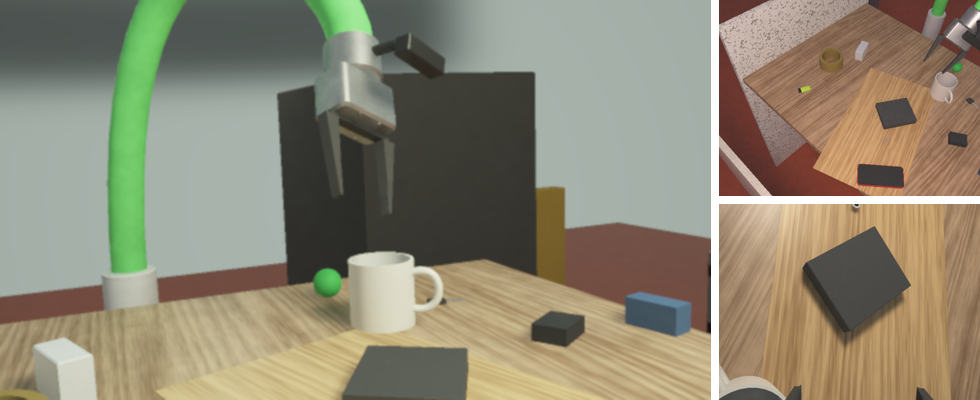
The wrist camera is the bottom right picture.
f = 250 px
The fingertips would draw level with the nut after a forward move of 257 mm.
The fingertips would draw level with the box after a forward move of 190 mm.
